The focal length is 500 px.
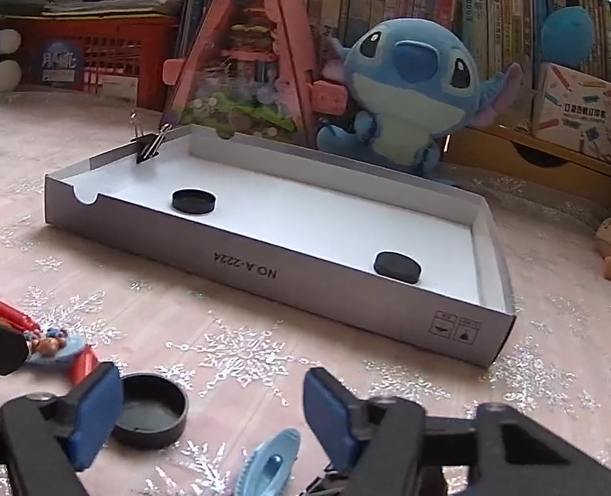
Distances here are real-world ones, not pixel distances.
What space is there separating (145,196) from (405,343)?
0.23 metres

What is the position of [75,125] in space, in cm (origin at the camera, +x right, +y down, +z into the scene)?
(-27.3, -15.1, 54.8)

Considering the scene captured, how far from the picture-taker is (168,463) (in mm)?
170

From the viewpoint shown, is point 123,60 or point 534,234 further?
point 123,60

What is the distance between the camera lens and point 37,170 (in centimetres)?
39.3

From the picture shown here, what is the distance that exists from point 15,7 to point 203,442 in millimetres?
747

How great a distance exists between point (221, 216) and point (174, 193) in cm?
4.1

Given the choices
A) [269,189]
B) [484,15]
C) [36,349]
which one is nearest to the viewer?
[36,349]

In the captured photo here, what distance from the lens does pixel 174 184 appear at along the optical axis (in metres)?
0.42

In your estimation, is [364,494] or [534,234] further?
[534,234]

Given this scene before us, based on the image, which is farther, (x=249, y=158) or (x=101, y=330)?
(x=249, y=158)

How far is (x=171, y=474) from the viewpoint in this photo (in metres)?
0.17

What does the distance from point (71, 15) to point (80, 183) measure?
1.426 ft

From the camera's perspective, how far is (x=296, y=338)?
0.851 ft

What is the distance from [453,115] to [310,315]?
1.038 ft

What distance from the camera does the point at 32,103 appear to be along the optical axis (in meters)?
0.62

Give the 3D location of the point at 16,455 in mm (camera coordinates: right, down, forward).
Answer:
(-43, 33, 63)

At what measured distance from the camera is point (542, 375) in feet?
0.89

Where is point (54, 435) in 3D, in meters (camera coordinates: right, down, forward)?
(-0.042, 0.033, 0.074)

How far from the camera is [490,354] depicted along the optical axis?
263 mm

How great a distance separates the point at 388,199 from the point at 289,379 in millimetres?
282

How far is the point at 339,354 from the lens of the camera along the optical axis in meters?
0.25

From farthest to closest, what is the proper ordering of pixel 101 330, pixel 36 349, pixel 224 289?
pixel 224 289
pixel 101 330
pixel 36 349
